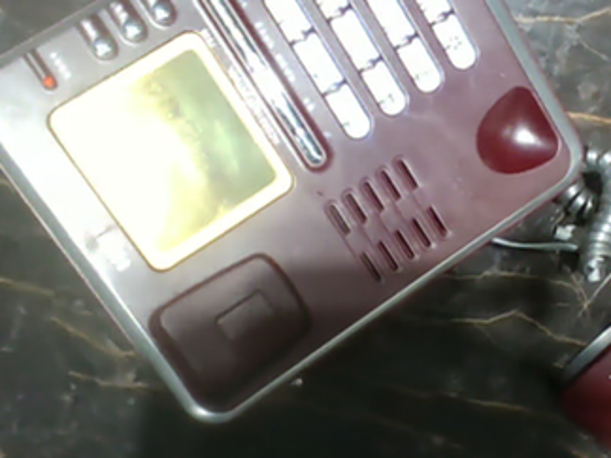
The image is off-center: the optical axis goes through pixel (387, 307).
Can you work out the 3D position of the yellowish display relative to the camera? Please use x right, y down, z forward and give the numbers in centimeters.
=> -9.0, -6.8, 33.8
